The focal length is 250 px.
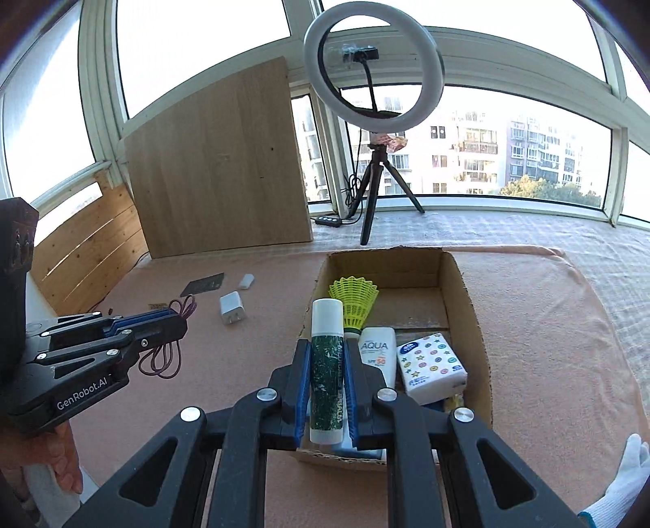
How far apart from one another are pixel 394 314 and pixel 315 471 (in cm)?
21.2

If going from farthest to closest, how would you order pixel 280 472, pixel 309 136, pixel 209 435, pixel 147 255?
pixel 147 255, pixel 309 136, pixel 280 472, pixel 209 435

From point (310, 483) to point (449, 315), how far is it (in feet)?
0.818

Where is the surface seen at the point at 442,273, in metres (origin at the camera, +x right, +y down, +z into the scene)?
(0.159, -0.003, 0.319)

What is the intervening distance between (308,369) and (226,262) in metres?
0.494

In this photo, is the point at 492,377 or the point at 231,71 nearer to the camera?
the point at 492,377

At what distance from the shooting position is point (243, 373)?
293mm

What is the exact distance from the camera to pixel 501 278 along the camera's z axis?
33.0cm

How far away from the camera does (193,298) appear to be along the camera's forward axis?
1.465ft

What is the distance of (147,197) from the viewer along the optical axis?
0.578 metres

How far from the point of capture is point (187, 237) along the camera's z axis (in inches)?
23.80

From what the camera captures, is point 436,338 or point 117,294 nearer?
point 436,338

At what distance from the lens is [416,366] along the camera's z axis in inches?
8.30

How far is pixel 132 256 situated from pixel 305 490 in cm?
86.9

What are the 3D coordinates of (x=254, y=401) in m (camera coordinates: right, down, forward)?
(-0.024, 0.042, 0.074)

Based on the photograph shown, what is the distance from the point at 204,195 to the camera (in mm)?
531

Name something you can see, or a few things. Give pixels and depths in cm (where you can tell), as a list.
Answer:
- box [467, 309]: 23.0 cm
- purple cord [163, 362]
- white-capped green tube [325, 378]: 10.7 cm

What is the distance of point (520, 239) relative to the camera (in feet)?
1.332
